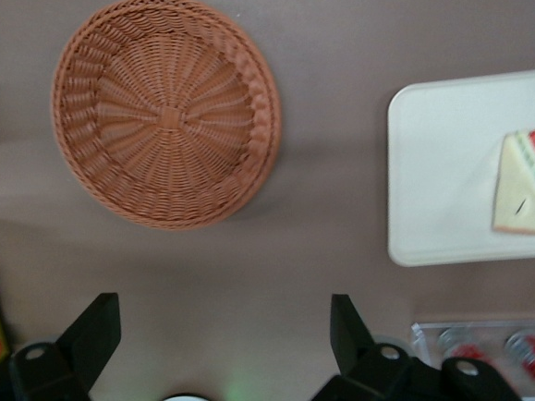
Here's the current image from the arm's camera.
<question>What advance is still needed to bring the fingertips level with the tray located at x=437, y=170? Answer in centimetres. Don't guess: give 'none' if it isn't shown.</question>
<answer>34.7 cm.</answer>
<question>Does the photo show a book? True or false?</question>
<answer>False.</answer>
